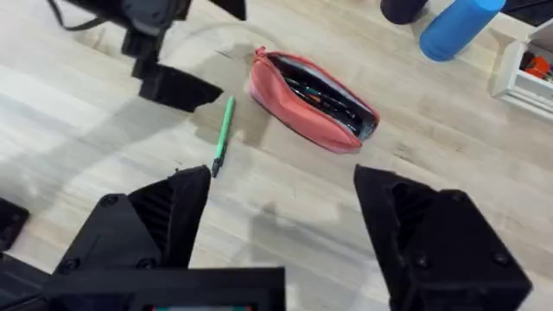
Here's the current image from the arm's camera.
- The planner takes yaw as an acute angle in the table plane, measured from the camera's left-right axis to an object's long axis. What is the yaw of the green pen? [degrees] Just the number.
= 79
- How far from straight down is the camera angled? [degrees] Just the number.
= 10
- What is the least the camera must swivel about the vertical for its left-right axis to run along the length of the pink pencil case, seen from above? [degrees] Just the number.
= 37
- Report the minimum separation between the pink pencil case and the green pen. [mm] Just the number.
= 30
